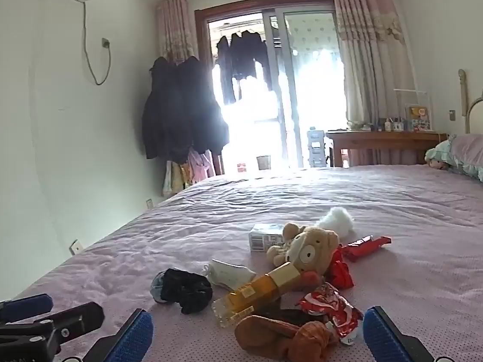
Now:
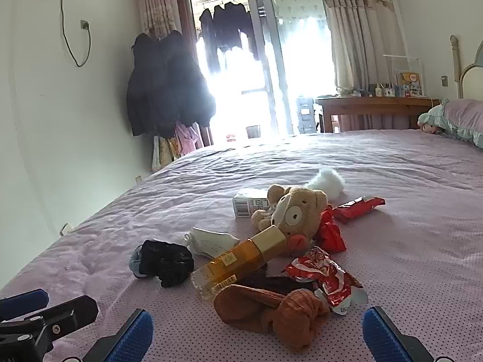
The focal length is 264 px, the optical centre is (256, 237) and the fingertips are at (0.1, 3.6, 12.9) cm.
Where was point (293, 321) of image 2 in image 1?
[306, 348]
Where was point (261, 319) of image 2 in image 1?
[277, 347]
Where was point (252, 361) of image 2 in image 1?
out of view
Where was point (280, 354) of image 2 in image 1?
out of view
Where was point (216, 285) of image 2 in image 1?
[235, 314]
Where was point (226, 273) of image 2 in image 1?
[245, 304]
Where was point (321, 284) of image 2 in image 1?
[332, 317]
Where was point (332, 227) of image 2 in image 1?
[342, 265]
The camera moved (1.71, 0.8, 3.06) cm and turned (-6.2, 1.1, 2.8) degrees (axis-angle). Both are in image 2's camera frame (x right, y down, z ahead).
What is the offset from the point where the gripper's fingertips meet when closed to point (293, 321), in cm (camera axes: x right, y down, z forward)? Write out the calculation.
Match in image 1: (306, 348)
Lens distortion: too large to triangulate
Estimated depth ≈ 21.7 cm
Right of the camera ≈ 3.2 cm
Down from the camera ≈ 7.2 cm
From the fingertips = (right, down, depth) - fingertips = (3.2, 7.2, 21.7) - (0.1, 3.6, 12.9) = (3.1, 3.6, 8.8) cm
Would closing now pinch that exact spot? no
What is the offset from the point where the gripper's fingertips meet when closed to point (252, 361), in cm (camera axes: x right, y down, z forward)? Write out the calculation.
Match in image 1: out of view, so can't triangulate
Estimated depth ≈ 21.5 cm
Right of the camera ≈ -0.4 cm
Down from the camera ≈ 11.0 cm
From the fingertips = (right, down, depth) - fingertips = (-0.4, 11.0, 21.5) - (0.1, 3.6, 12.9) = (-0.5, 7.4, 8.6) cm
Would closing now pinch that exact spot? no
